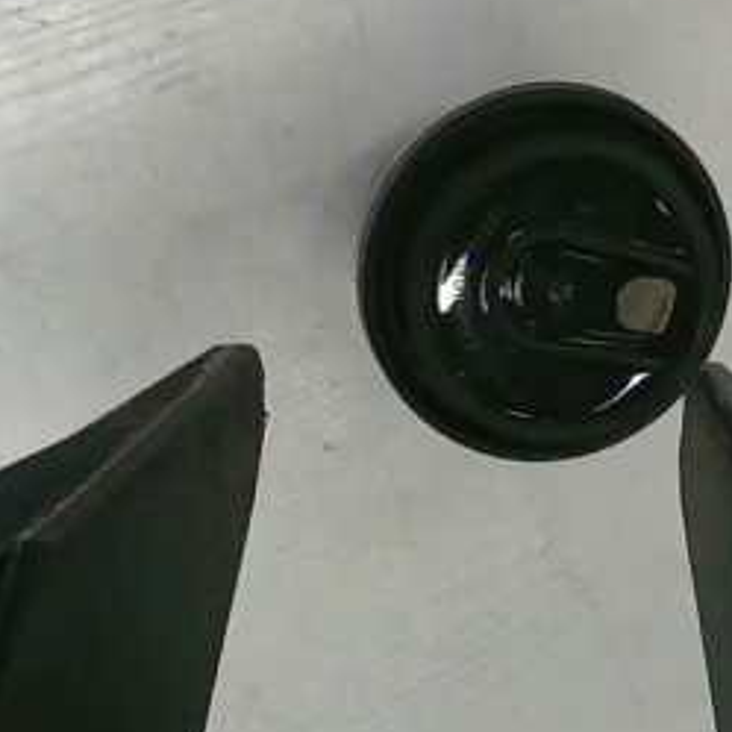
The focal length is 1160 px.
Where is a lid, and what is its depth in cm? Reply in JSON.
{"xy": [548, 266], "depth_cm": 25.7}
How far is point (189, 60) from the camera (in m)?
0.34
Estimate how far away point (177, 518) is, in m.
0.12
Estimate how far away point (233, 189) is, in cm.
34.4
